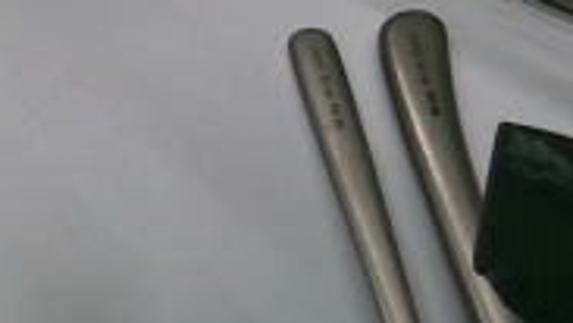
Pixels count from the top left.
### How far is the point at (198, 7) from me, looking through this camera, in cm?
20.4

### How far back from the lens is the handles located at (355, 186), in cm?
16.7

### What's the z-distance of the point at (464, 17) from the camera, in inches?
8.0

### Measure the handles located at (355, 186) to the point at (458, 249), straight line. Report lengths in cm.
2.5

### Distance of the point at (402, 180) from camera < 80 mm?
No

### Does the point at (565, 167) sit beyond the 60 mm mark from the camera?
Yes

